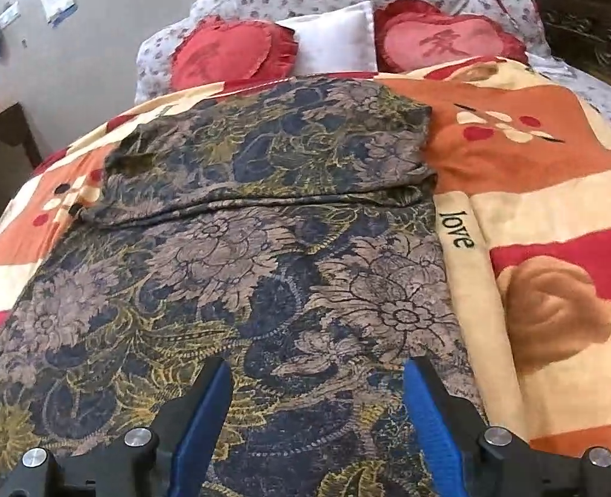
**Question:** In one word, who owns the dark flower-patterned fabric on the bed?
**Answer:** Unknown

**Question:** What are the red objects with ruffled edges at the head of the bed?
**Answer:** They are decorative pillows.

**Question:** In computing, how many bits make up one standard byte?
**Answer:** One standard byte is made up of eight bits.

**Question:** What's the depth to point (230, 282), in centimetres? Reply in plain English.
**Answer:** Depth: 27.2 centimetres.

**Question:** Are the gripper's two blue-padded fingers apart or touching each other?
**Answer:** The two fingers are apart.

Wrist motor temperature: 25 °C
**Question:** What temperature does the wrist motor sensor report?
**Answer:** The wrist motor sensor reports 25 °C.

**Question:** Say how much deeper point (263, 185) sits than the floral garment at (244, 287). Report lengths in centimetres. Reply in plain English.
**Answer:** Something like 9.6 centimetres.

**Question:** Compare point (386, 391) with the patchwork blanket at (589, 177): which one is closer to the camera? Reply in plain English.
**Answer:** I'd say point (386, 391).

